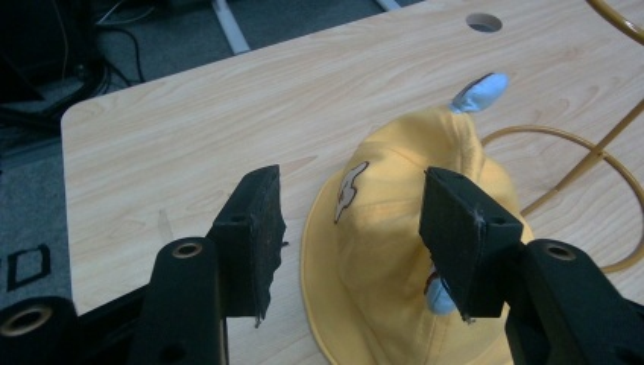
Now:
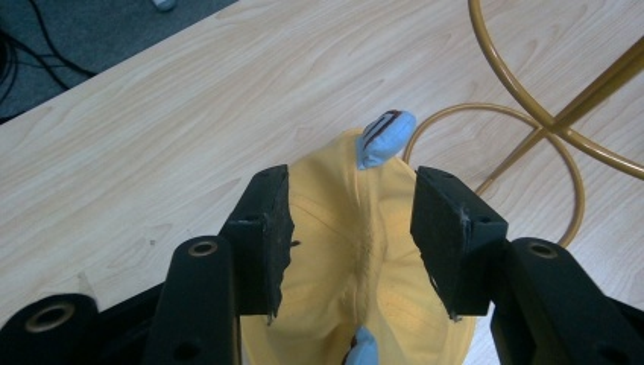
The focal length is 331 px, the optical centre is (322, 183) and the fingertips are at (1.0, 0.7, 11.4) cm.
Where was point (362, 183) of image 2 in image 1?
[460, 121]
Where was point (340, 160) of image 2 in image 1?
[435, 111]
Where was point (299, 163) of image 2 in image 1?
[391, 123]
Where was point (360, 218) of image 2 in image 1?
[460, 148]
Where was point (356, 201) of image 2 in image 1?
[454, 134]
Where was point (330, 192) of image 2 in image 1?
[423, 139]
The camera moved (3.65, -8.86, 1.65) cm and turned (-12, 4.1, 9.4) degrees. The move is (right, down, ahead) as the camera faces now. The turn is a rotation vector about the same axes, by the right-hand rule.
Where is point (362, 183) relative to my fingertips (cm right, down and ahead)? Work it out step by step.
Match in image 1: (460, 121)
Lens distortion: small
With the camera's turn undone = (460, 121) rotated by (12, -4.1, -9.4) degrees = (423, 27)
Parallax in y = 27 − 183 = -156 px
Pixels from centre = 27 − 183 = -156 px
Depth = (focal length × move down − pixels from centre × move ahead) / parallax = (331 × (-8.86) − (-156) × 1.65) / (-156) = (-2932.66 − (-257.4)) / (-156) = -2675.26 / (-156) = 17.1 cm
Right of the camera = (x − centre x) × depth / focal length = (362 − 322) × 17.1 / 331 = 2.1 cm
Down from the camera = (y − centre y) × depth / focal length = (183 − 183) × 17.1 / 331 = 0.0 cm
Offset = (right, down, depth) − fingertips = (2.1, 0.0, 17.1) − (1.0, 0.7, 11.4) = (1.1, -0.7, 5.7) cm
Between the fingers? no
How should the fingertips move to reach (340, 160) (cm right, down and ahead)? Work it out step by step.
Match in image 1: (435, 111)
Lens distortion: small
With the camera's turn undone = (435, 111) rotated by (12, -4.1, -9.4) degrees = (397, 19)
Parallax in y = 19 − 160 = -141 px
Pixels from centre = 19 − 183 = -164 px
Depth = (focal length × move down − pixels from centre × move ahead) / parallax = (331 × (-8.86) − (-164) × 1.65) / (-141) = (-2932.66 − (-270.6)) / (-141) = -2662.06 / (-141) = 18.9 cm
Right of the camera = (x − centre x) × depth / focal length = (340 − 322) × 18.9 / 331 = 1.0 cm
Down from the camera = (y − centre y) × depth / focal length = (160 − 183) × 18.9 / 331 = -1.3 cm
Offset = (right, down, depth) − fingertips = (1.0, -1.3, 18.9) − (1.0, 0.7, 11.4) = (0.0, -2.0, 7.5) cm
Between the fingers? no
